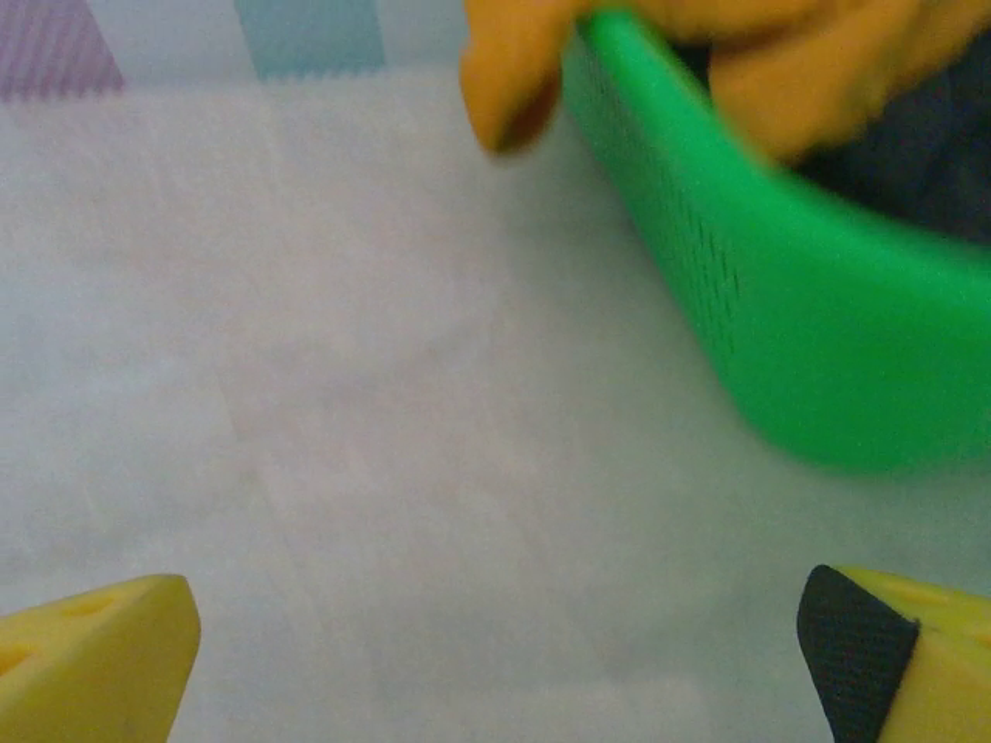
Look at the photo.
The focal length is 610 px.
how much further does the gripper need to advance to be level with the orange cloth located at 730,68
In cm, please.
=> approx. 13.6 cm
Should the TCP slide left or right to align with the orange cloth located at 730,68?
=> right
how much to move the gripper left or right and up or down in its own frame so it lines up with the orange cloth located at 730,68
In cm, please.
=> right: 7.1 cm; up: 7.5 cm
